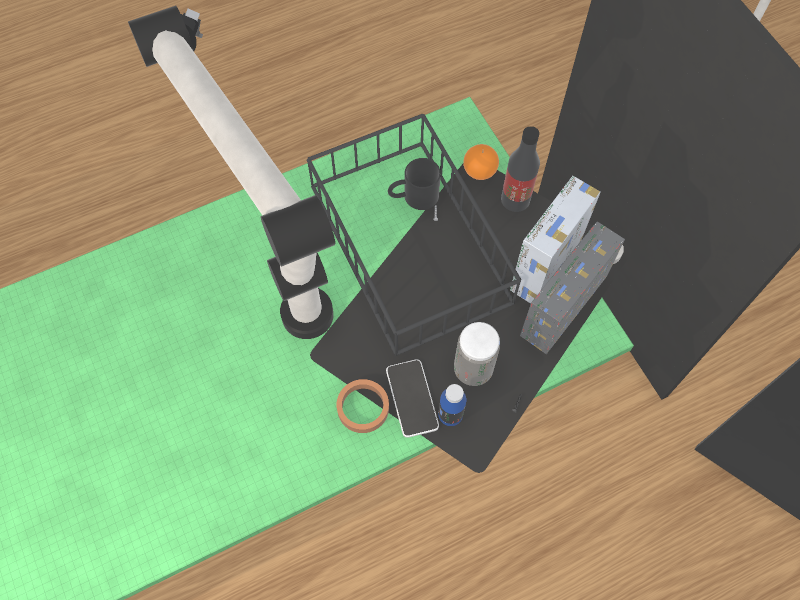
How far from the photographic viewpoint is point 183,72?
4.452 feet

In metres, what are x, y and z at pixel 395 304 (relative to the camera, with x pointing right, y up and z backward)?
(-0.009, -0.009, -1.689)

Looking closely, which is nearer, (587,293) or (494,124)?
(587,293)

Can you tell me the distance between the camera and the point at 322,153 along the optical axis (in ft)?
5.602

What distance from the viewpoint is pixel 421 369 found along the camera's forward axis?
63.92 inches

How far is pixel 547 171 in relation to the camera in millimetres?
2395

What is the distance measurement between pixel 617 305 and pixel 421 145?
32.09 inches

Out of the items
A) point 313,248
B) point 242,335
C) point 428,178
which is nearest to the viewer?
point 313,248

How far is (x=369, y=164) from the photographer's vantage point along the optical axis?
181.4 centimetres

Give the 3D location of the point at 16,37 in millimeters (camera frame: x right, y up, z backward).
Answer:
(-1264, 865, -2850)

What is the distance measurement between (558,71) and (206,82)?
1.711 m

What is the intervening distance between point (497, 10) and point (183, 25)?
172.3cm

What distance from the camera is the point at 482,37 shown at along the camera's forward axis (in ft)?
9.365

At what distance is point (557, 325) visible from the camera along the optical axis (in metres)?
1.521

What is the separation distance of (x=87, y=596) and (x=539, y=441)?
1.222m

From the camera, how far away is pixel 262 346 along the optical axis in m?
1.651

